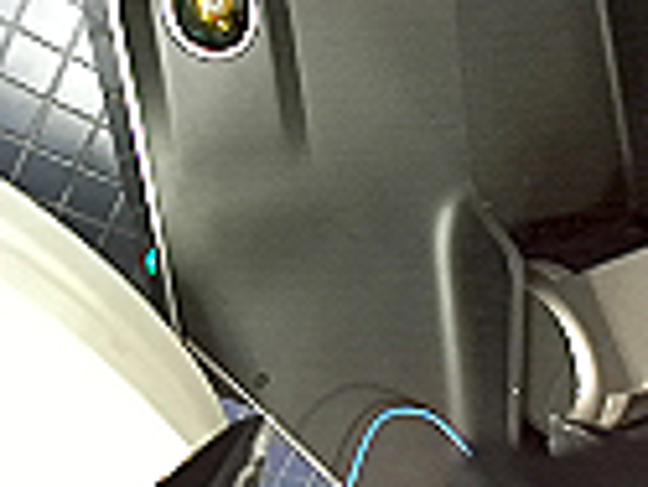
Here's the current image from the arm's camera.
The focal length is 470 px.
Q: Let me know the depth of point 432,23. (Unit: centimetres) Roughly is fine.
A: about 33 cm
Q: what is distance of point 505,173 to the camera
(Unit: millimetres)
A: about 399 mm
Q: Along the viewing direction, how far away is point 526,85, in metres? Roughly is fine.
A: about 0.40 m
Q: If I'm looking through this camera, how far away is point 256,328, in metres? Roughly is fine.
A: about 0.31 m
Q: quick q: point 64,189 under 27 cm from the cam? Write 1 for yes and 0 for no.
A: 0
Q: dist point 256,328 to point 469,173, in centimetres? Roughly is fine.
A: about 20 cm
